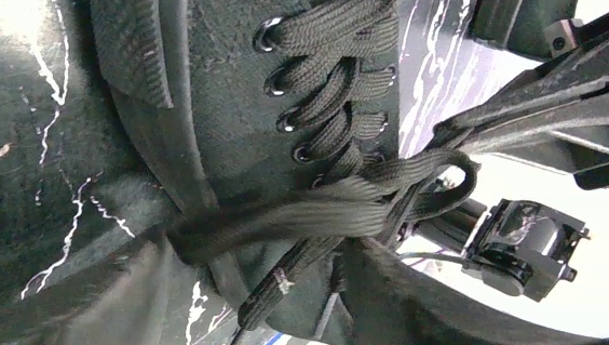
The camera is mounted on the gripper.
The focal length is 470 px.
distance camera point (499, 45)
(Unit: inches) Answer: 15
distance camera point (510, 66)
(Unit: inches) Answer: 24
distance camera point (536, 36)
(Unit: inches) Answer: 14
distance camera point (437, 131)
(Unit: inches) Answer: 7
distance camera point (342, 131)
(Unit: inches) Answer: 6
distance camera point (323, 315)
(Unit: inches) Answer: 8
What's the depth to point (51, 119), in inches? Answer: 4
